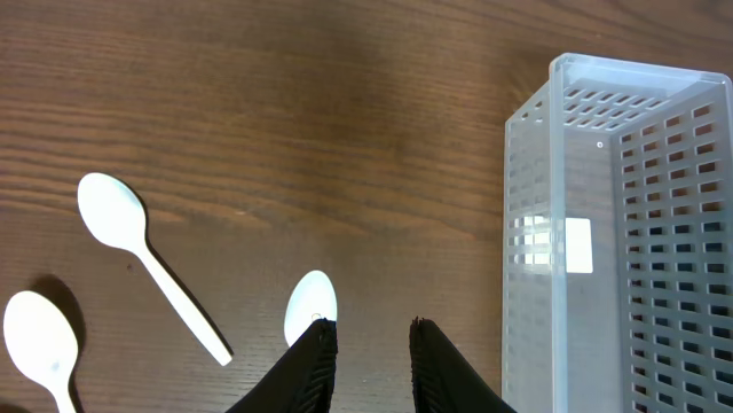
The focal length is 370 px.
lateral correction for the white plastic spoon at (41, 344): left
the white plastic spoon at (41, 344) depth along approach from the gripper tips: 0.11 m
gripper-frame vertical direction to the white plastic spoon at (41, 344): down
